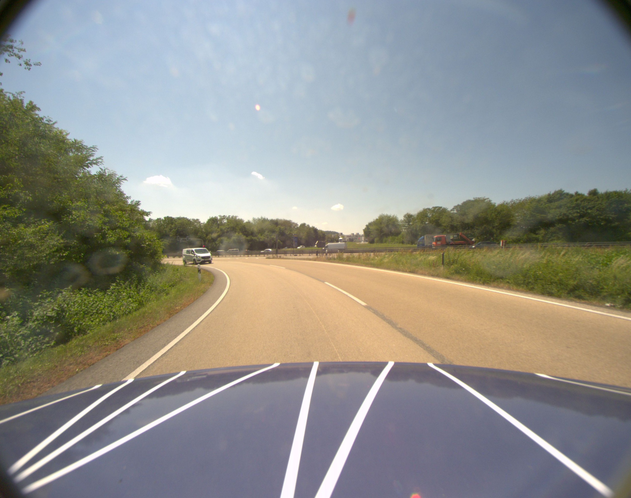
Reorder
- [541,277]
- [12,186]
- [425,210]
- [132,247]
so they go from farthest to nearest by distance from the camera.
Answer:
[425,210]
[132,247]
[12,186]
[541,277]

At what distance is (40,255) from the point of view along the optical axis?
240 inches

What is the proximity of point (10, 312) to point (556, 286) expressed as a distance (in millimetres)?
12607

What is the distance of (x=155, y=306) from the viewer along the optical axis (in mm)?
8122

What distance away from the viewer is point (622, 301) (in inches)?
178

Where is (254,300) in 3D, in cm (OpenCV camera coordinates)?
(-215, 168, 760)

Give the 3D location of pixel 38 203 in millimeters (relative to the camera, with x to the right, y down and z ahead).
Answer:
(-9015, -1559, 7188)

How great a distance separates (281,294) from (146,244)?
865 cm

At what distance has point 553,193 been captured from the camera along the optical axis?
5564cm

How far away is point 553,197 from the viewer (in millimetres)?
55320

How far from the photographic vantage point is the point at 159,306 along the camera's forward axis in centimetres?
757

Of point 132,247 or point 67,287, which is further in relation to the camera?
point 132,247

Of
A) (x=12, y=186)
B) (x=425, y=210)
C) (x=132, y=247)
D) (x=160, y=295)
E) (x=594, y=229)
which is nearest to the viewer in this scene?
(x=12, y=186)

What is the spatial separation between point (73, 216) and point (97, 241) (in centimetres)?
105

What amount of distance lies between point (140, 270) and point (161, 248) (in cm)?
531

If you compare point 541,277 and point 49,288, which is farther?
point 49,288

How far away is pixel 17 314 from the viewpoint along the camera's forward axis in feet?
16.0

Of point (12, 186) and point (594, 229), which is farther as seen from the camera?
point (594, 229)

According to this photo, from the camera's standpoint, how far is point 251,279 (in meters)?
12.7

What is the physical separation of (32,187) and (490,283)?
16.5m

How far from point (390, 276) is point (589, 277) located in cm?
610

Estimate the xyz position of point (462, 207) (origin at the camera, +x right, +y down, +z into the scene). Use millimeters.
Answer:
(48261, -14698, 73383)

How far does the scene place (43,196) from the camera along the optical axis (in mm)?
7493
